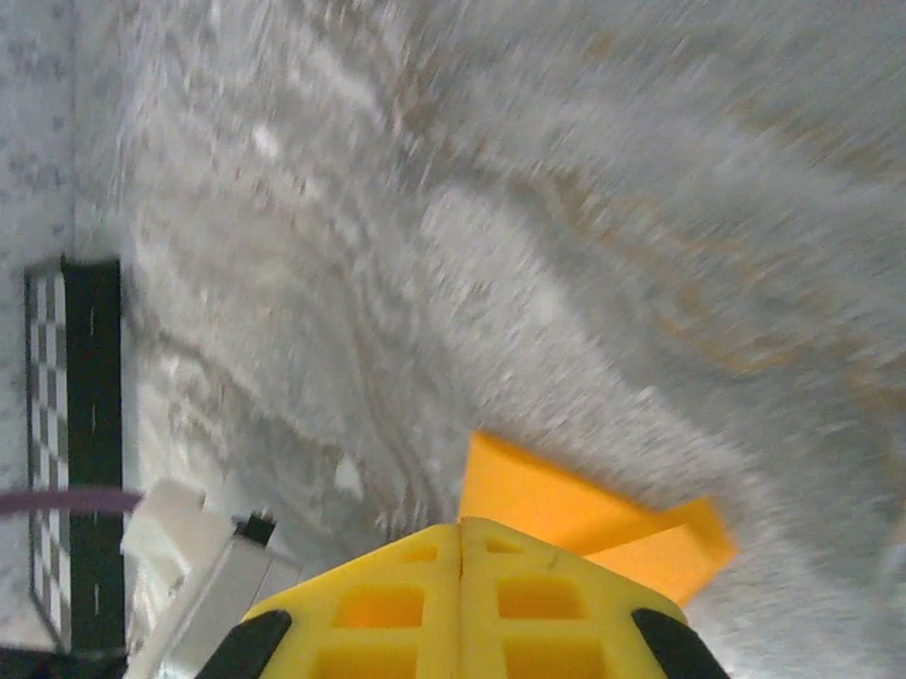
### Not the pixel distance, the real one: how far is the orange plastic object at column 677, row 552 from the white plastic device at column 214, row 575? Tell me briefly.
That's roughly 12.1 centimetres.

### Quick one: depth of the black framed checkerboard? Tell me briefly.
I'd say 45.7 centimetres.

